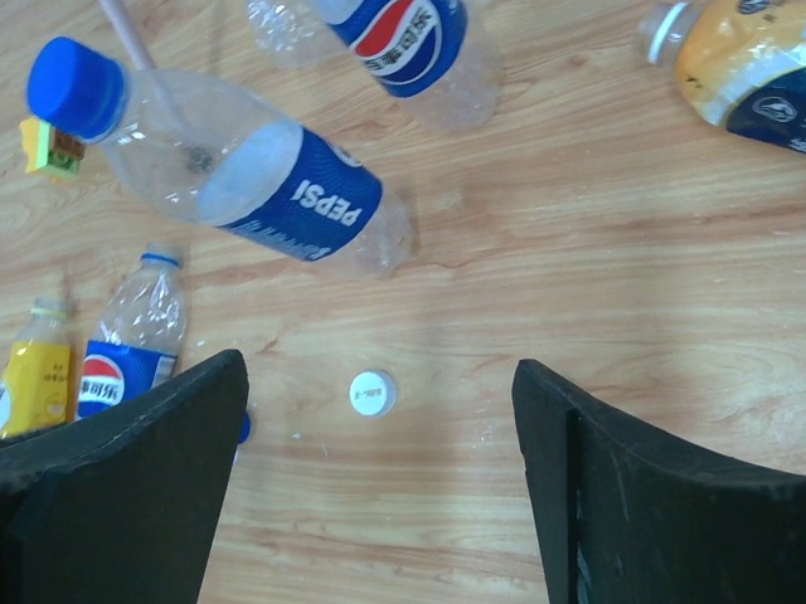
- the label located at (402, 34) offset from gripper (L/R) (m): right 0.007
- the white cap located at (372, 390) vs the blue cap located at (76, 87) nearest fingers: blue cap
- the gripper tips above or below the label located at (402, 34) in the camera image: below
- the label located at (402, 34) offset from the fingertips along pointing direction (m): 0.189
